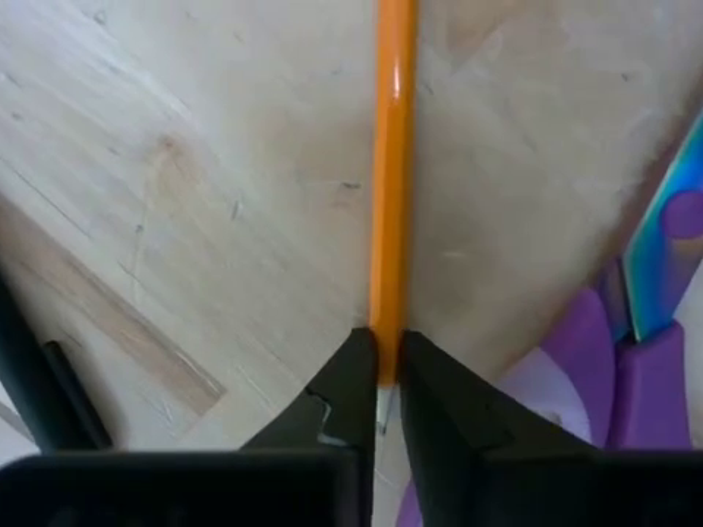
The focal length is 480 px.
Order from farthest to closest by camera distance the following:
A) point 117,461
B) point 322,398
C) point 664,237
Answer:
point 664,237 → point 322,398 → point 117,461

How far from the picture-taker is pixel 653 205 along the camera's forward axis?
9.8 cm

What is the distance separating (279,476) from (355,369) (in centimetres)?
4.9

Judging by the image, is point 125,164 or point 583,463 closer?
point 583,463

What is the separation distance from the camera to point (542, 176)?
105 mm

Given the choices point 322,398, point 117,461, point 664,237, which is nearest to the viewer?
point 117,461

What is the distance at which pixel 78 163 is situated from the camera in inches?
4.12

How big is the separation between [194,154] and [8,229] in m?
0.048

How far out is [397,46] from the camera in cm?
9.6

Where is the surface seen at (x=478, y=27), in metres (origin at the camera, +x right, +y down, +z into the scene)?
(0.026, -0.049, 0.099)

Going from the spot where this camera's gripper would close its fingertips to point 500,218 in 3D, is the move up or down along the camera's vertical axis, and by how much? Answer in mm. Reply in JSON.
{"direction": "up", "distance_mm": 30}

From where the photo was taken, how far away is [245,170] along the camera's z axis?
0.105 metres

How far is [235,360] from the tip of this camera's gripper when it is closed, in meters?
0.037

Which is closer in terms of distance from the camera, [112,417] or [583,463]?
[583,463]

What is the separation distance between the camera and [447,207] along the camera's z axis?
106mm

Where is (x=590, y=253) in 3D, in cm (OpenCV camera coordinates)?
(5.4, -0.2, 10.8)

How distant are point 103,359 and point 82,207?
3.7 cm

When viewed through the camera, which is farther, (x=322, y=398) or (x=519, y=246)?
(x=519, y=246)

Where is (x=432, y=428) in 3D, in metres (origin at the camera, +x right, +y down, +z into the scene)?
(0.013, 0.025, 0.073)

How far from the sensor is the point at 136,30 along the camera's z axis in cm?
9.9

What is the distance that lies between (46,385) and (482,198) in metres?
0.109

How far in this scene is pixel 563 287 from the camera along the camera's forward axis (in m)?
0.110

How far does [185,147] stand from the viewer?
0.341ft

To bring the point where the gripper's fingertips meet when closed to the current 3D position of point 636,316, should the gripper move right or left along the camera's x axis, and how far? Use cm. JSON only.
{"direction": "right", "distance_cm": 5.3}

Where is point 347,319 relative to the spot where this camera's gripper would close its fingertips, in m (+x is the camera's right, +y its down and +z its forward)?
(-0.009, -0.007, 0.002)

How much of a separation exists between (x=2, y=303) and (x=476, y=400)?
10.5 cm

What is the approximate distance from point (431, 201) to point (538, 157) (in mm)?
25
